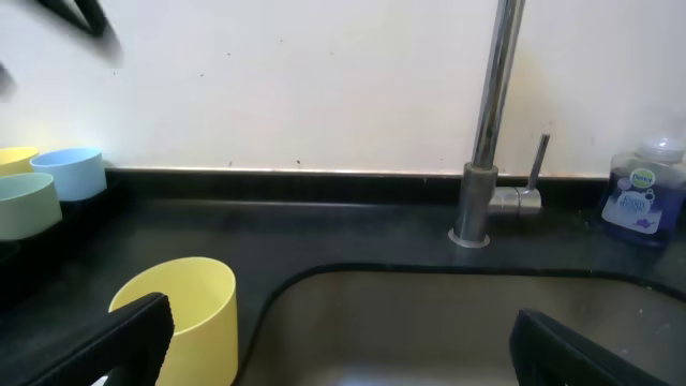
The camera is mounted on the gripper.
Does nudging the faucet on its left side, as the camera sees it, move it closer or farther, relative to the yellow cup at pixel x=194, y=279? farther
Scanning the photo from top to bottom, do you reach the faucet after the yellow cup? no
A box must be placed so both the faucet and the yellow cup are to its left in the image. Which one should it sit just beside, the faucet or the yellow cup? the faucet
